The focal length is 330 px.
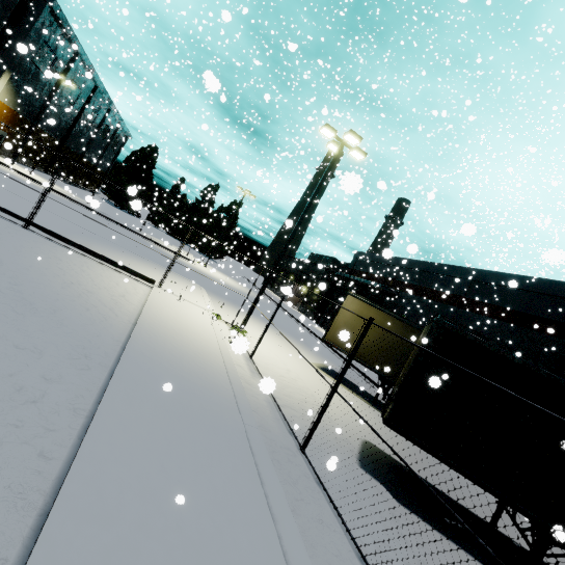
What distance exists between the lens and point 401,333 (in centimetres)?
1520

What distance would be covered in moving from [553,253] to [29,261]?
11270 mm

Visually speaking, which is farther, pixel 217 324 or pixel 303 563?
pixel 217 324

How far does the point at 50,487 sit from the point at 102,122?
6952cm

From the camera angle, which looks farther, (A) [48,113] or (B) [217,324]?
(A) [48,113]

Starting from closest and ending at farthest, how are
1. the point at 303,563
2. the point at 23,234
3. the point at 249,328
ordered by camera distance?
1. the point at 303,563
2. the point at 23,234
3. the point at 249,328

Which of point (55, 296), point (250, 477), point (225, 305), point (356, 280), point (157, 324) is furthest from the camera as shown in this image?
point (356, 280)

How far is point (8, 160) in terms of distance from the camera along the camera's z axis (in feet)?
31.8

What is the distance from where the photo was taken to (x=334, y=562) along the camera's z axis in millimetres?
4520

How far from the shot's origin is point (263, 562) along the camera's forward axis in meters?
3.71

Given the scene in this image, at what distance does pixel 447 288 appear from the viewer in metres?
28.2

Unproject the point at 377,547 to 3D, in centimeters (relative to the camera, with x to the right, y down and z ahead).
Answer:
(145, 402, 529)

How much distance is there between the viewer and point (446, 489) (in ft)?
32.4

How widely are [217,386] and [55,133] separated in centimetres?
5414

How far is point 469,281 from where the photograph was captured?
2621 centimetres

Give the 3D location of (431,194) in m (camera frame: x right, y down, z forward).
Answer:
(3.13, -1.85, 6.88)

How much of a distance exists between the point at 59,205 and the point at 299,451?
2587 cm

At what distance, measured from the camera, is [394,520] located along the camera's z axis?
21.2ft

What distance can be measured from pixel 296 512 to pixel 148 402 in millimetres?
2783

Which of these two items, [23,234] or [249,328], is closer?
[23,234]

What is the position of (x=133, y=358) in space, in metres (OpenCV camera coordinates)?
(-2.91, 1.47, 6.59)

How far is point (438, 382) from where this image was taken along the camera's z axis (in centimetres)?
387

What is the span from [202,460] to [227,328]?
9.54 m
